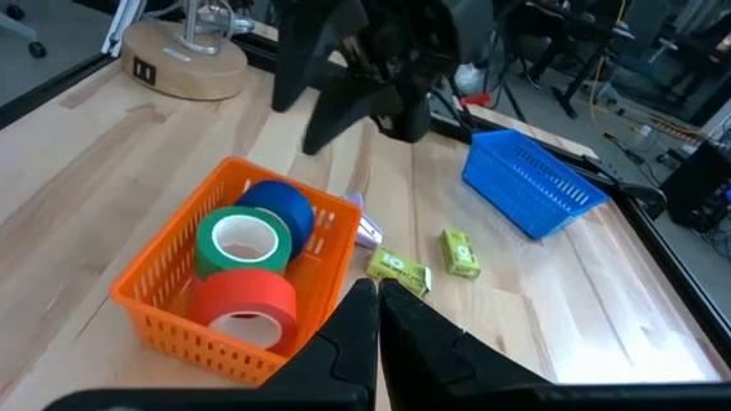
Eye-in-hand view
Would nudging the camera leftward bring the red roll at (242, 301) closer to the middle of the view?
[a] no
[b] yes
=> [b]
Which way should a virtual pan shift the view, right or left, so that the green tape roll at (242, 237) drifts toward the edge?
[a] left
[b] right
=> [b]
